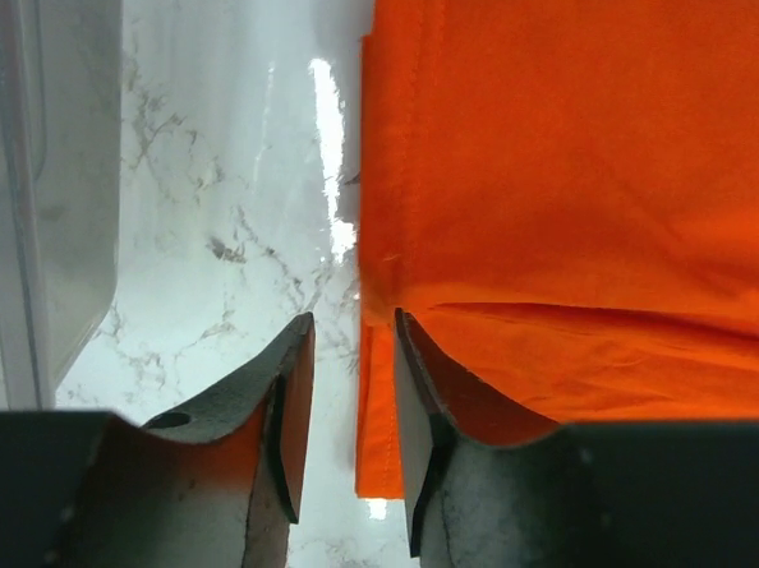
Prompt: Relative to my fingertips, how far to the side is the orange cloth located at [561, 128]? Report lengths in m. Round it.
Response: right 0.07

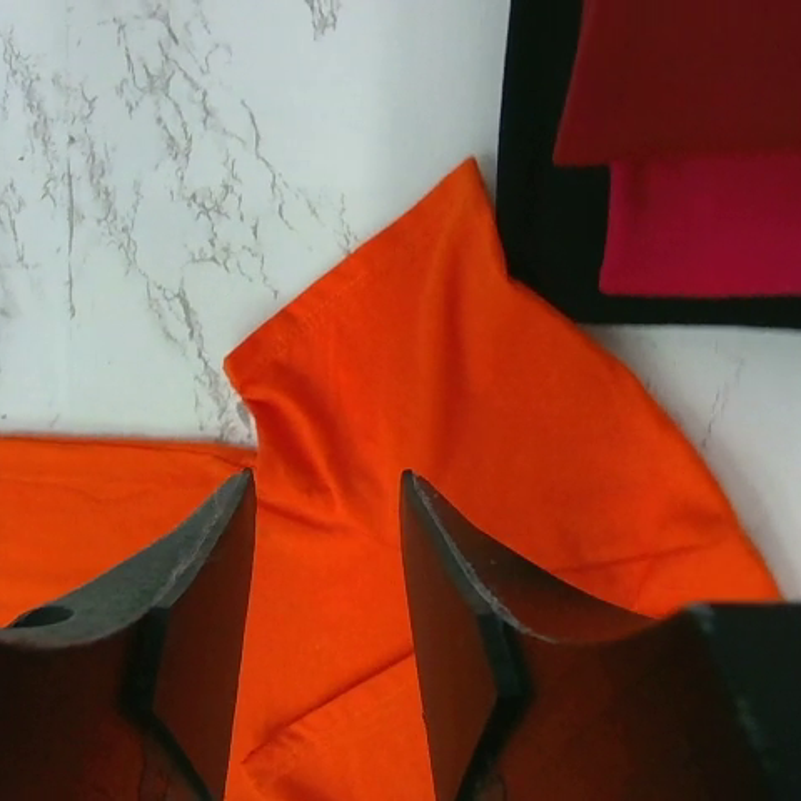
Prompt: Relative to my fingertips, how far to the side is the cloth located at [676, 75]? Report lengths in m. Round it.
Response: right 0.10

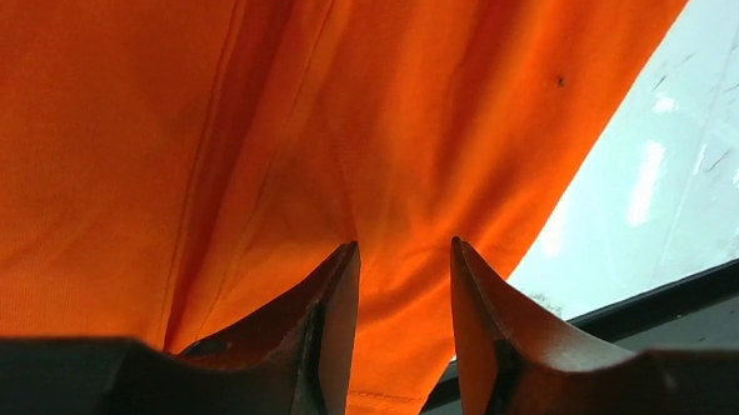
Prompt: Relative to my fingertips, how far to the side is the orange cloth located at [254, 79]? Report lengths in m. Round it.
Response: left 0.03

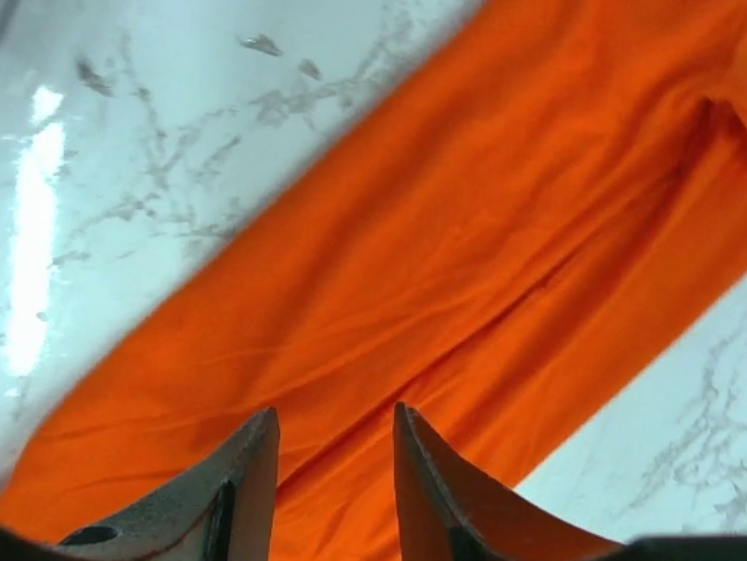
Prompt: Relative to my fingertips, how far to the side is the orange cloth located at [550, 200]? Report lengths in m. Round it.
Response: right 0.10

